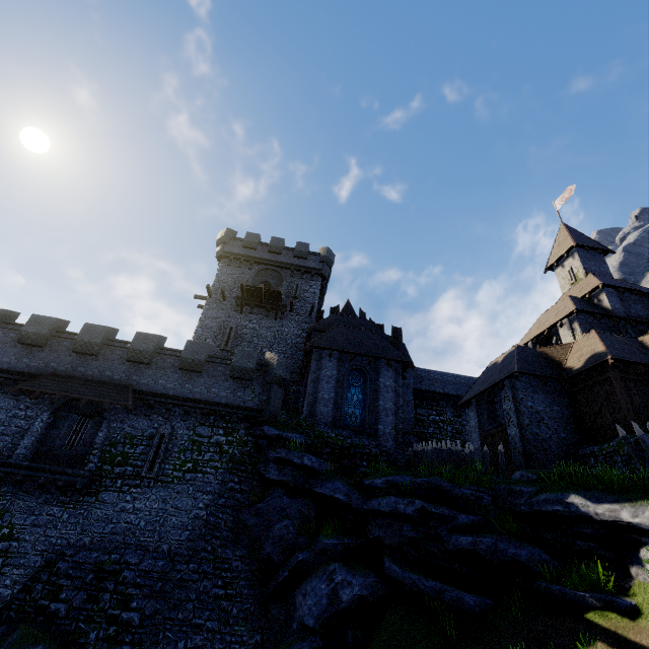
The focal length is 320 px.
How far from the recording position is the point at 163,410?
60.0 ft

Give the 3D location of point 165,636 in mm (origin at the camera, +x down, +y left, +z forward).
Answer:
(12762, 6495, 13281)

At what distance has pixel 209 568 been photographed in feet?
48.5

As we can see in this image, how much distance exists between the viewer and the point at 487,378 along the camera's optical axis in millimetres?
22625

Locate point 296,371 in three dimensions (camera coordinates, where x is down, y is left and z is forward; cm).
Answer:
(387, 229, 2661)

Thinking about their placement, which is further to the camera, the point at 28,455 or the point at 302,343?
the point at 302,343

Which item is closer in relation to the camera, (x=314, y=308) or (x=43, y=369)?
(x=43, y=369)

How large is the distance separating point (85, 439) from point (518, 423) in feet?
77.9

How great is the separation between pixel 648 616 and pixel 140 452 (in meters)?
20.1

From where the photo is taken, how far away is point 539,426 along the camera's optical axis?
17.8 m

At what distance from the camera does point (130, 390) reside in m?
17.8

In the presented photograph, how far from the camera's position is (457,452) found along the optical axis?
1716 centimetres

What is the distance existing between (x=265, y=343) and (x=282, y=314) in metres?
3.16

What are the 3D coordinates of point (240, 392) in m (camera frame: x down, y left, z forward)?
(4.01, 4.91, 19.03)

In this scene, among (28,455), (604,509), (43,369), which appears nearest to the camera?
(604,509)

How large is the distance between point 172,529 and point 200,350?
361 inches

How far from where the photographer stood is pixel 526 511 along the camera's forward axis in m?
11.7

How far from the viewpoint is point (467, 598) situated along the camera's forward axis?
35.8ft

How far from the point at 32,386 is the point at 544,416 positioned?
90.4ft

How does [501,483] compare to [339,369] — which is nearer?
[501,483]

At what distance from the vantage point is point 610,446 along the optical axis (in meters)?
15.5

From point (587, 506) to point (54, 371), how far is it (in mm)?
24758

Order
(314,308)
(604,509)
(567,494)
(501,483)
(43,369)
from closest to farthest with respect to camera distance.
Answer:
1. (604,509)
2. (567,494)
3. (501,483)
4. (43,369)
5. (314,308)
